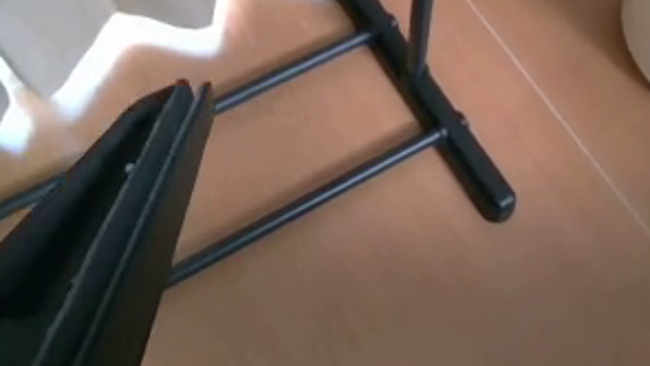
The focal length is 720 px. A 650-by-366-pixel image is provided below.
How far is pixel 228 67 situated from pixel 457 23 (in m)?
0.311

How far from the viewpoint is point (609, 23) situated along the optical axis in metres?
0.939

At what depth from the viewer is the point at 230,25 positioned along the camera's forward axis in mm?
985

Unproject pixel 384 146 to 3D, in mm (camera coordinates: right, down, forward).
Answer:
(75, -46, 891)

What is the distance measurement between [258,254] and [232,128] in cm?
16.8

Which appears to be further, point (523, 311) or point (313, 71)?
point (313, 71)

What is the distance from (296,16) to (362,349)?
1.488ft

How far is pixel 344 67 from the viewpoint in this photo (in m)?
0.942

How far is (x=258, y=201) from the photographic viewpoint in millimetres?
876

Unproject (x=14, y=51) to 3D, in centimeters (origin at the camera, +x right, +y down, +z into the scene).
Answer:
(-33.1, -14.3, 81.1)

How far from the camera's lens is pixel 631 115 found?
2.896 feet

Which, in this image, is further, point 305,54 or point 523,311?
point 305,54

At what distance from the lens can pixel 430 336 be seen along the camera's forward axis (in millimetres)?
798

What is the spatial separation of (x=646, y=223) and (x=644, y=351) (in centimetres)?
15.1

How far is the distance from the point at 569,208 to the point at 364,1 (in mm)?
375

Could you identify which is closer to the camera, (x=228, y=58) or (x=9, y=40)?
(x=9, y=40)

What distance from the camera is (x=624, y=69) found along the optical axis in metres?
0.909

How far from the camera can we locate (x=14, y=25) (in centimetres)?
78.9

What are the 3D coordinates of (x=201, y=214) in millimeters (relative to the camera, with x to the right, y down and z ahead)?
(-141, 35, 871)

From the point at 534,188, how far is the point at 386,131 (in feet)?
0.639

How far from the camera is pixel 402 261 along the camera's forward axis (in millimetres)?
834
